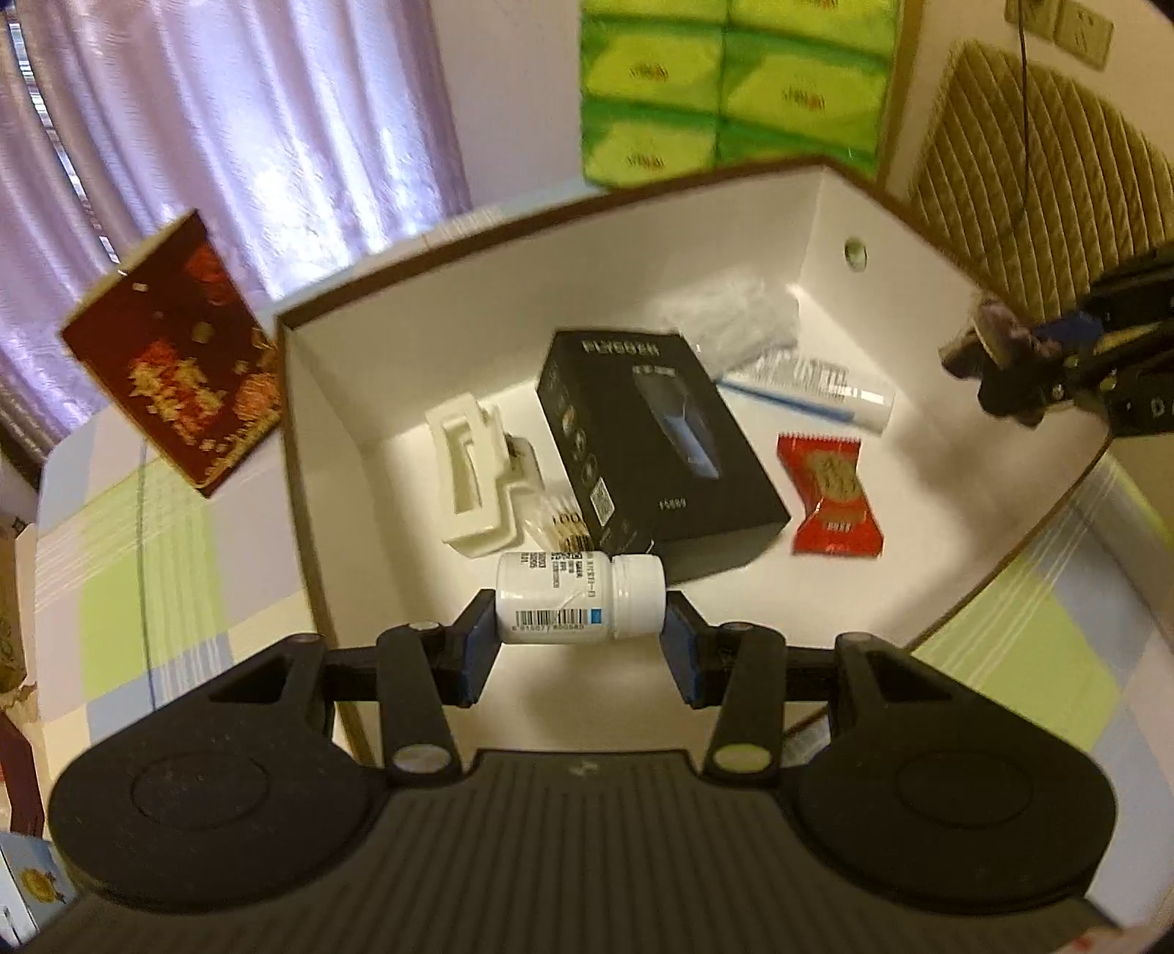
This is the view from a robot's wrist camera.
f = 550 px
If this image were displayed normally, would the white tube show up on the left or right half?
right

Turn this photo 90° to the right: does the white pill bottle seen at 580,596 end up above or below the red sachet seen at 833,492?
above

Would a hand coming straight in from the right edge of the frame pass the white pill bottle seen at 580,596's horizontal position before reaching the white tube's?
no

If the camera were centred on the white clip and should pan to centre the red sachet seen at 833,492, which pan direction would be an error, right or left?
left

